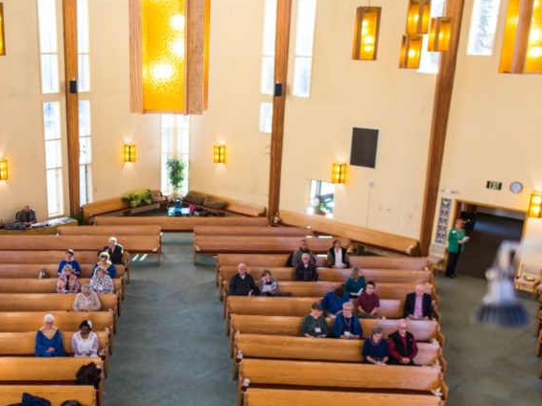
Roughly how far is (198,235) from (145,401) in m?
5.45

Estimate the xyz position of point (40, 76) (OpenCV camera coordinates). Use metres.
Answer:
(-5.28, -2.93, 14.64)

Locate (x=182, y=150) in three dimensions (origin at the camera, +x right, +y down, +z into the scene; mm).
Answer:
(-2441, -1428, 17950)

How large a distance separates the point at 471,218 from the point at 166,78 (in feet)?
37.5

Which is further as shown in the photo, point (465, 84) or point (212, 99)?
point (212, 99)

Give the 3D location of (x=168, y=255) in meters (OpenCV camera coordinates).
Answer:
(-2.18, 1.11, 13.71)

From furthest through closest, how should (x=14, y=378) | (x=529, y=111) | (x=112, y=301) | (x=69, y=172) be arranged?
(x=69, y=172) > (x=529, y=111) > (x=112, y=301) > (x=14, y=378)

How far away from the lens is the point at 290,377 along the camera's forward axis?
7.98 meters

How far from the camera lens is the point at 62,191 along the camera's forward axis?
15626 millimetres

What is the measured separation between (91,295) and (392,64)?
27.5 feet

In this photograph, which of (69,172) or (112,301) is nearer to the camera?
(112,301)

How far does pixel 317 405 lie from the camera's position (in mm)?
7392

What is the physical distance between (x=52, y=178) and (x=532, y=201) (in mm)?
10350

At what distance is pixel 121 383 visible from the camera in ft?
27.6

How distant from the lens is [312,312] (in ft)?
29.9

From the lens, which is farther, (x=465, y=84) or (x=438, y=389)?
(x=465, y=84)

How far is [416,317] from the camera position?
33.0 feet

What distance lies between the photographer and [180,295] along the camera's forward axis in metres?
11.5

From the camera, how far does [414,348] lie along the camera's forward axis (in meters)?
8.62

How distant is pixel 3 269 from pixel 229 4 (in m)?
9.12

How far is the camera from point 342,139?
49.8ft

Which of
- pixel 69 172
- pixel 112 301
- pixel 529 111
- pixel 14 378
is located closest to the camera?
pixel 14 378

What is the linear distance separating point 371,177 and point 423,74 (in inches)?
94.6
